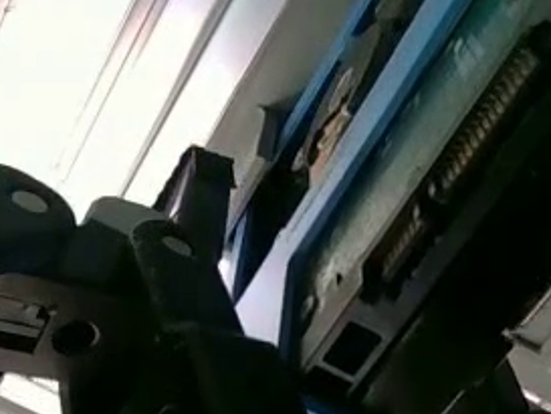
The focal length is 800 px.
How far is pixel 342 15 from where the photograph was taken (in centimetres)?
24.3

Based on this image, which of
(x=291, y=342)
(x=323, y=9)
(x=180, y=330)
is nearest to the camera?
(x=180, y=330)

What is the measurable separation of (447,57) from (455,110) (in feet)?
0.058

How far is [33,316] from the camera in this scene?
9.8 centimetres

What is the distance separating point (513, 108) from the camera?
0.099 m

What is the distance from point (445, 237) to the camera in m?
0.105

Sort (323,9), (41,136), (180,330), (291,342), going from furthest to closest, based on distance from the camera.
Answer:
(41,136) > (323,9) > (291,342) > (180,330)

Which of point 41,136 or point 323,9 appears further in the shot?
point 41,136

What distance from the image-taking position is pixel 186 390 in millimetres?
85

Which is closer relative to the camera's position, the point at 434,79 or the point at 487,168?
the point at 487,168

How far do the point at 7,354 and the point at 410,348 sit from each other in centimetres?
5.4

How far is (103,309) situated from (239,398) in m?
0.025

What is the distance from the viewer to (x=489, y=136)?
101 millimetres

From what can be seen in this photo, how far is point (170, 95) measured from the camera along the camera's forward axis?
0.262 m

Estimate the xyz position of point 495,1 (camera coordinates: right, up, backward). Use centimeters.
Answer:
(3.1, 2.8, -11.6)

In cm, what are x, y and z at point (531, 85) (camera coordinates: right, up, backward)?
(3.1, 1.4, -9.8)

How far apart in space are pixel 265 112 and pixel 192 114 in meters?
0.026

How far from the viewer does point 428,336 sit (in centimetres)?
11.1

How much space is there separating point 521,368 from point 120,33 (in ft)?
0.587

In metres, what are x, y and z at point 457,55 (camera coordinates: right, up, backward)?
(0.026, 0.022, -0.120)

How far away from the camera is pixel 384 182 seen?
0.122 m

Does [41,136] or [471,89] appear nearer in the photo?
[471,89]

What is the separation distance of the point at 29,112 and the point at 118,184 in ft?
0.121
